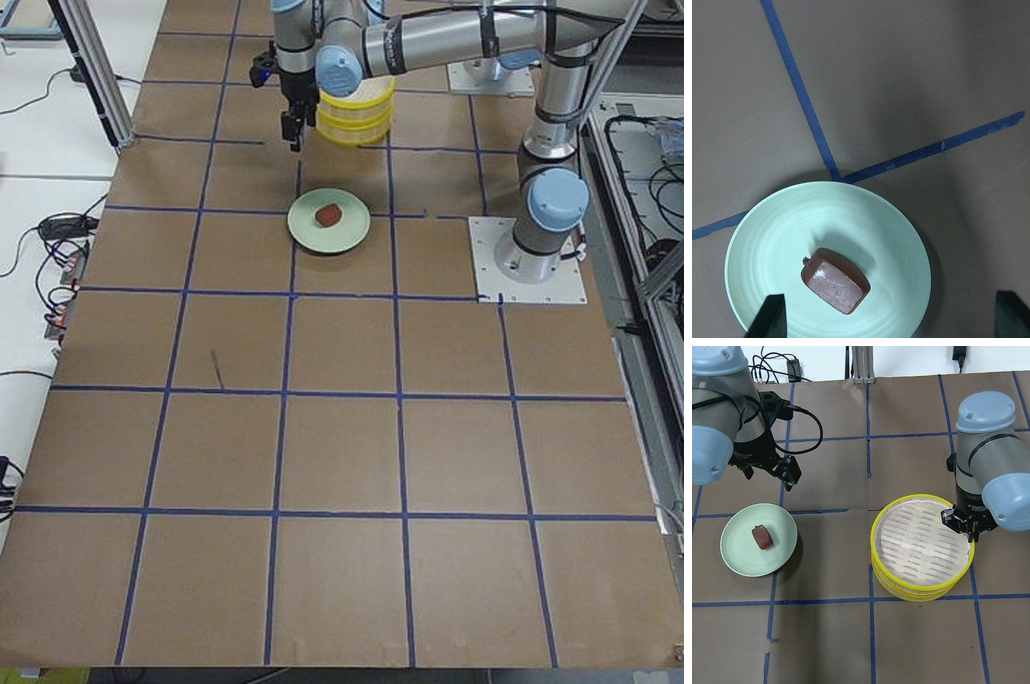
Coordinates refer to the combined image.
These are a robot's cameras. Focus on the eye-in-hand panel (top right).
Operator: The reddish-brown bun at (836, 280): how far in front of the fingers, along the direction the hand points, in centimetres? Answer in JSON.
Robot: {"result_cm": 14.1}
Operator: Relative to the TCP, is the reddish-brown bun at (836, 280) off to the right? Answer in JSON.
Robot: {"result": false}
